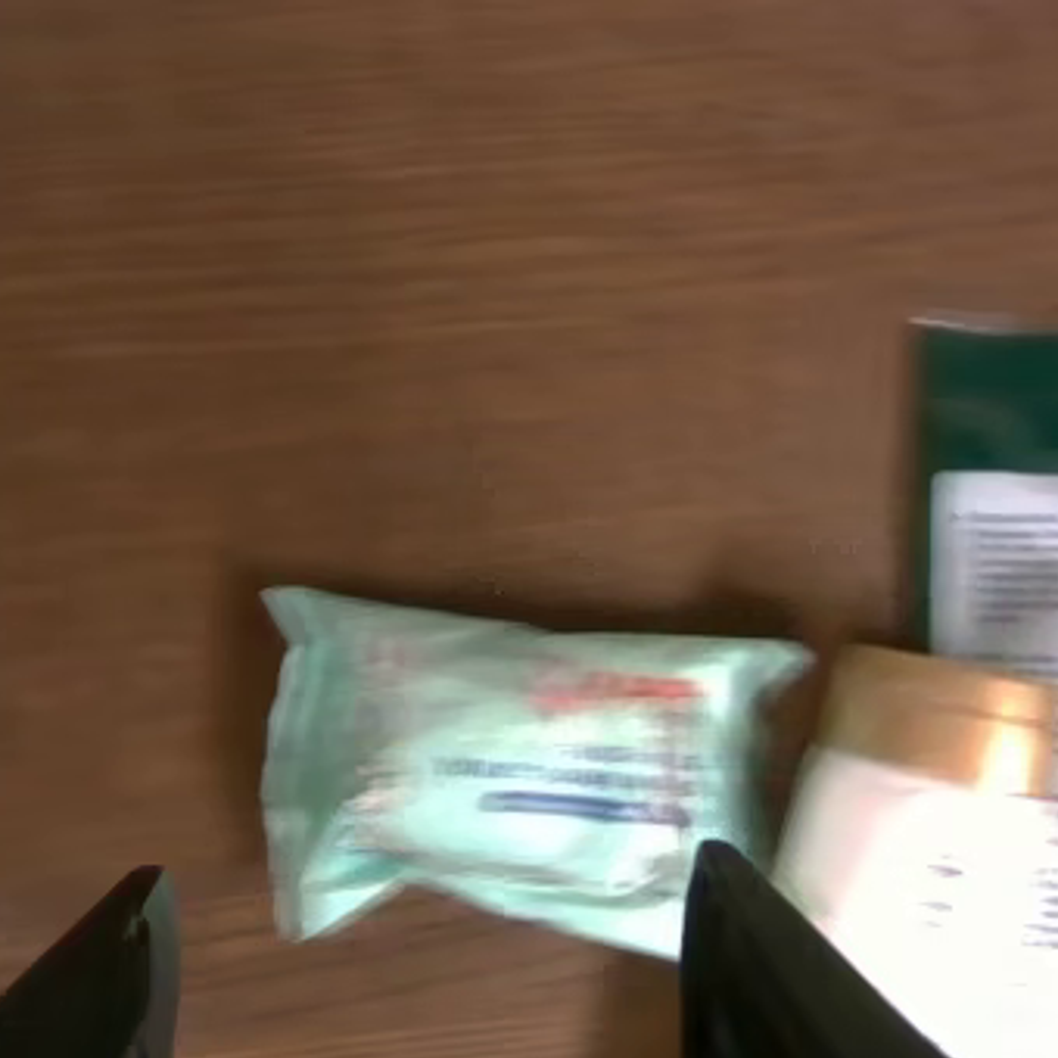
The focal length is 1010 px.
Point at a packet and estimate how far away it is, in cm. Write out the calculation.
Position in the image: (511, 763)
Edges: (266, 762), (754, 786)
Apparent size = √((754 − 266)² + (786 − 762)²) = 489 px
Actual size ≈ 11.9 cm
Distance from the camera = focal length × actual size / apparent size = 1010 × 11.9 / 489 = 24.6 cm
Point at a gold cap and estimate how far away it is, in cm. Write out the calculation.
Position in the image: (925, 714)
Edges: (931, 773), (958, 665)
Apparent size = √((958 − 931)² + (773 − 665)²) = 111 px
Actual size ≈ 2.5 cm
Distance from the camera = focal length × actual size / apparent size = 1010 × 2.5 / 111 = 22.7 cm
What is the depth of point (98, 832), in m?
0.26
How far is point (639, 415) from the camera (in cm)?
26.8
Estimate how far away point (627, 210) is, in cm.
27.1
